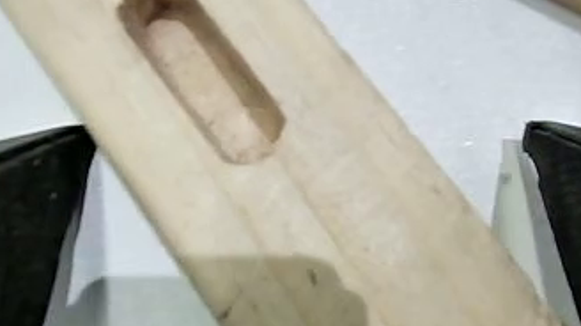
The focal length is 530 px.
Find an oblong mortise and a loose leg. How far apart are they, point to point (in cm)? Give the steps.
Oblong mortise: at (199, 69), depth ~ 9.2 cm
Loose leg: at (316, 248), depth ~ 8.0 cm
Offset in the image plane ~ 3.5 cm
Depth offset = 9.2 - 8.0 = 1.2 cm
Distance = sqrt(offset in the image plane**2 + depth offset**2) = sqrt(3.5**2 + 1.2**2) = 3.7 cm
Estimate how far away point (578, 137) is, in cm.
8.0
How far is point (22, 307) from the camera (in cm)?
7.6
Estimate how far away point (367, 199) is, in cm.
8.2
